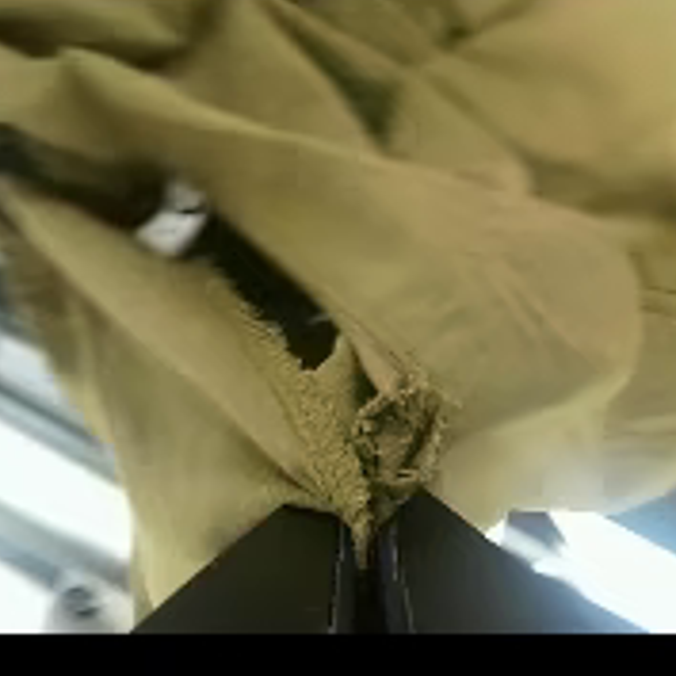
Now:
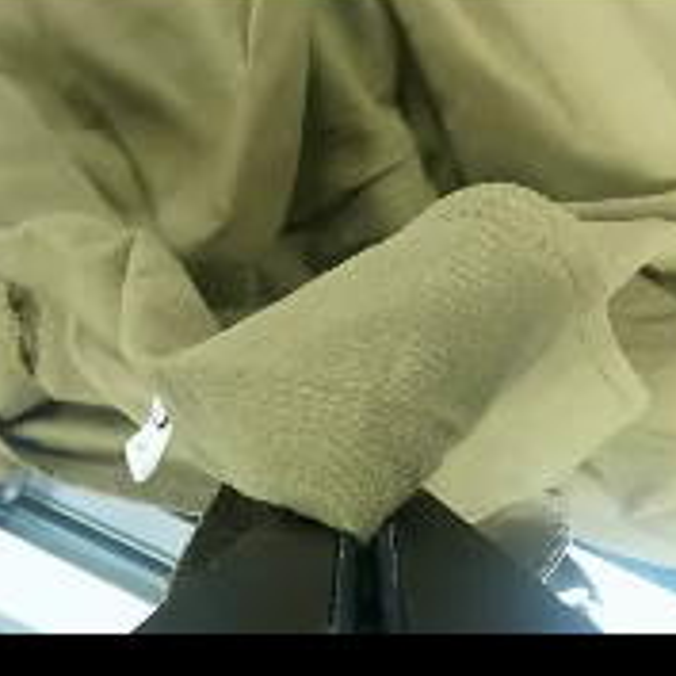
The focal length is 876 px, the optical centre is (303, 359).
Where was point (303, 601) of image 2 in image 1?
on the gripper
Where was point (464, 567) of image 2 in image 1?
on the gripper
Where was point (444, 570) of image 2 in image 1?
on the gripper
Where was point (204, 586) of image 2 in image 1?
on the gripper
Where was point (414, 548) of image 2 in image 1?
on the gripper
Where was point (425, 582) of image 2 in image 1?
on the gripper
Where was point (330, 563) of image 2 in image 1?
on the gripper
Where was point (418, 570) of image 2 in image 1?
on the gripper
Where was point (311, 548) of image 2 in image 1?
on the gripper
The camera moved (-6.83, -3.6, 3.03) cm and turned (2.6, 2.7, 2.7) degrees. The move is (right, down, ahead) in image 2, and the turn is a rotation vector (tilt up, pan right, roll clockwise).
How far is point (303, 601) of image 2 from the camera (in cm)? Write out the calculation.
Match in image 1: it moves with the camera, so can't triangulate
Estimated depth: about 11.0 cm
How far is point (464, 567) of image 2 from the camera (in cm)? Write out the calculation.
Match in image 1: it moves with the camera, so can't triangulate
Estimated depth: about 11.9 cm
